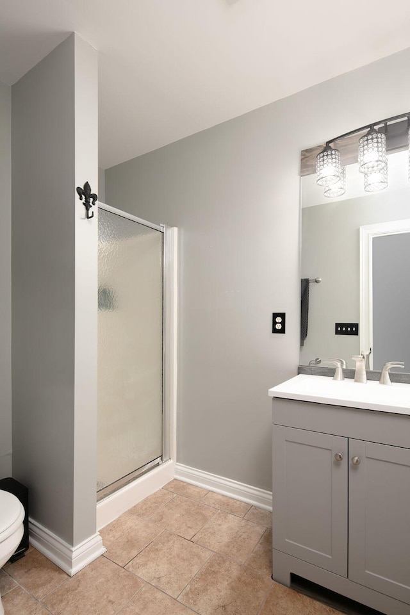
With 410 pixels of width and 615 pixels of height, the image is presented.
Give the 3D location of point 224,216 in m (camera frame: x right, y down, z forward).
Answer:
(0.13, -0.60, 2.25)

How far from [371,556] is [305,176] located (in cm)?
180

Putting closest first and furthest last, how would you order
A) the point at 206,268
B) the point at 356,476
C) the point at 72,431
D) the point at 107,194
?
the point at 356,476, the point at 72,431, the point at 206,268, the point at 107,194

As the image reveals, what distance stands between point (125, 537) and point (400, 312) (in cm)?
181

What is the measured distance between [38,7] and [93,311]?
1316 millimetres

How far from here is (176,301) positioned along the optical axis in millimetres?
2449

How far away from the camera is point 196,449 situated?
2363mm

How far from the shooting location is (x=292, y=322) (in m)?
1.97

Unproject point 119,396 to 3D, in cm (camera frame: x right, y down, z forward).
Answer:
(-51, 54, 204)

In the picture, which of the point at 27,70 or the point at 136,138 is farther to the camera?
the point at 136,138

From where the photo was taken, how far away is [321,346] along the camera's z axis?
1.88 metres

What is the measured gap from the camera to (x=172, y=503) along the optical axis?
211 centimetres

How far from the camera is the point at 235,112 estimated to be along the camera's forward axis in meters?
2.14

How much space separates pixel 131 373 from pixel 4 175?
4.46 ft

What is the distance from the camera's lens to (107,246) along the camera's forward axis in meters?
1.95

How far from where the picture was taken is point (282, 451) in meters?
1.46

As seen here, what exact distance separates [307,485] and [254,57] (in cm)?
202

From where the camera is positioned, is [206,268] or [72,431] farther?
[206,268]

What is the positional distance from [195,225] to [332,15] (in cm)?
130

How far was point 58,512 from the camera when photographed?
1.61 meters

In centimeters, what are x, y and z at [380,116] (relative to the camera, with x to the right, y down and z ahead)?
(89, -97, 172)

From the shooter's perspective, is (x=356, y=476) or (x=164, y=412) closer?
(x=356, y=476)

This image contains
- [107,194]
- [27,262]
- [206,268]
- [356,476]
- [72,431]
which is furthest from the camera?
[107,194]
